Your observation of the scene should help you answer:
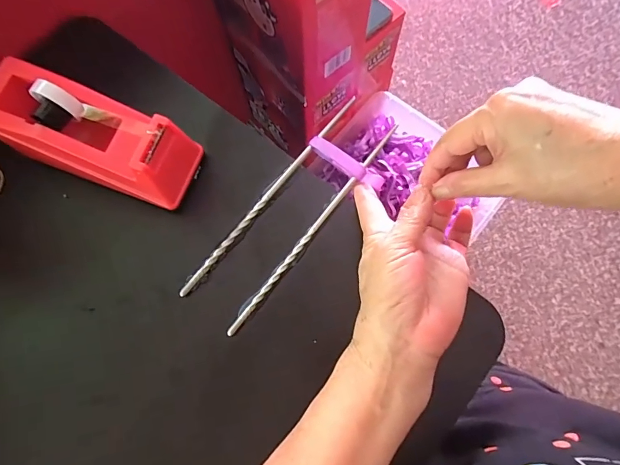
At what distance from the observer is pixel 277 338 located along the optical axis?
0.315 m

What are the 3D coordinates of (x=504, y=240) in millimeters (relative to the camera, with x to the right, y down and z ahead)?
(534, 21, 1114)

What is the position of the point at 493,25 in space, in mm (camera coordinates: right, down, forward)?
(612, -693, 1356)

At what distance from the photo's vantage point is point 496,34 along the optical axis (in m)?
1.343

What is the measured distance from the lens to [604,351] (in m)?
1.041

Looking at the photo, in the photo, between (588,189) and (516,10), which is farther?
(516,10)

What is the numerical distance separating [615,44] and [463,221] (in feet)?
4.799

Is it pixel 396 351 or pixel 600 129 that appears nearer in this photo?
pixel 600 129

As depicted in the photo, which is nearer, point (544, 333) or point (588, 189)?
point (588, 189)

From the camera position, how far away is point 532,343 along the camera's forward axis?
3.438 feet

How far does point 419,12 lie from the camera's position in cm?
138.0

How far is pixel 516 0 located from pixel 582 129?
150.0 cm

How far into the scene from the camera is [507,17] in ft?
4.470

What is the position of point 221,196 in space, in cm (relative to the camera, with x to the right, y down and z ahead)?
(-7.9, -3.2, 36.2)

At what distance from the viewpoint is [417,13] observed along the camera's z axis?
1.381 meters

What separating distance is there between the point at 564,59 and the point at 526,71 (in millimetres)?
141

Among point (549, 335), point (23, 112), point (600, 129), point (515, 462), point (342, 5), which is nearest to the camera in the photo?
point (600, 129)

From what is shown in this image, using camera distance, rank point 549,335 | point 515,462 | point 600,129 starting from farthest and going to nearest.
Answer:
1. point 549,335
2. point 515,462
3. point 600,129

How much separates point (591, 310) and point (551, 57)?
811 millimetres

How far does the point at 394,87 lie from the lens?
50.63 inches

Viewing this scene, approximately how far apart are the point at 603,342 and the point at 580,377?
0.113 meters

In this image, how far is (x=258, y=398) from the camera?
0.308 meters

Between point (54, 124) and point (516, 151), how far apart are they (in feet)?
1.037
